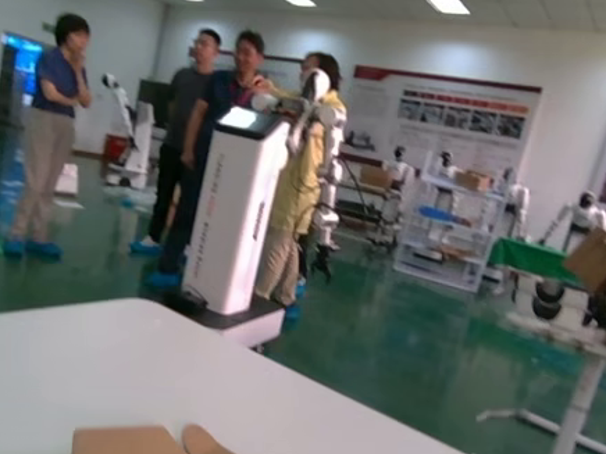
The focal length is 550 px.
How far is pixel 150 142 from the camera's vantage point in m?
6.012

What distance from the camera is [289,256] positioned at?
2.829 m

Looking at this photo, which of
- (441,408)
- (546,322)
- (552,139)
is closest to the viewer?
(546,322)

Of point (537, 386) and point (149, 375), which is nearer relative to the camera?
point (149, 375)

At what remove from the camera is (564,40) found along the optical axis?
5526 millimetres

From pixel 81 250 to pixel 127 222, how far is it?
4.059 feet

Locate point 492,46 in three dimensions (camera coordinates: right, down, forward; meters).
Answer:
(1.973, -1.872, 5.751)

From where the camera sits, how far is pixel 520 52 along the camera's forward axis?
5.656 meters

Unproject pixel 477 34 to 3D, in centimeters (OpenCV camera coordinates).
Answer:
(183.3, -202.2, 582.3)

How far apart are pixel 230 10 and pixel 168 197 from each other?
11.378ft

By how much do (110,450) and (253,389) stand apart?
0.345 meters

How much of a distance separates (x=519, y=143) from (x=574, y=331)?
4242mm

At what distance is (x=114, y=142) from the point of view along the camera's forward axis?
6.071 m

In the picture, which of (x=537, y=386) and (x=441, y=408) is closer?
(x=441, y=408)

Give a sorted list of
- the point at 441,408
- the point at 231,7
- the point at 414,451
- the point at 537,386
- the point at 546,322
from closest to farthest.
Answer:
1. the point at 414,451
2. the point at 546,322
3. the point at 441,408
4. the point at 537,386
5. the point at 231,7

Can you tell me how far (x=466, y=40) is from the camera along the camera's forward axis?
19.188 ft

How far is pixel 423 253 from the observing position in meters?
5.430

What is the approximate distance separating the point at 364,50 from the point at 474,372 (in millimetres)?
4106

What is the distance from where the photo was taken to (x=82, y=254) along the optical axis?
3625 millimetres

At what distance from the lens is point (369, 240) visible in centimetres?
564.9

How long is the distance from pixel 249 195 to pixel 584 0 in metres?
4.064

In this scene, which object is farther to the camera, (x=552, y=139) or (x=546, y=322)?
(x=552, y=139)

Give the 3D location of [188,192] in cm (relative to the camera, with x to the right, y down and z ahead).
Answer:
(-67.2, -19.9, 323.0)
